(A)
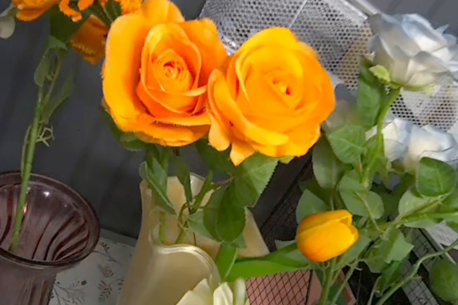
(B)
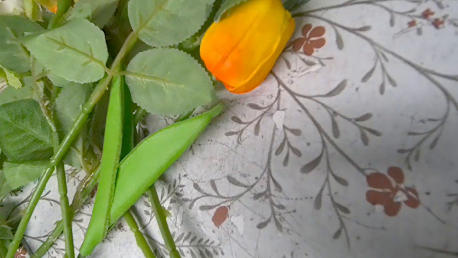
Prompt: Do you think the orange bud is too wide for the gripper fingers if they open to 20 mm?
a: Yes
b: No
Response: a

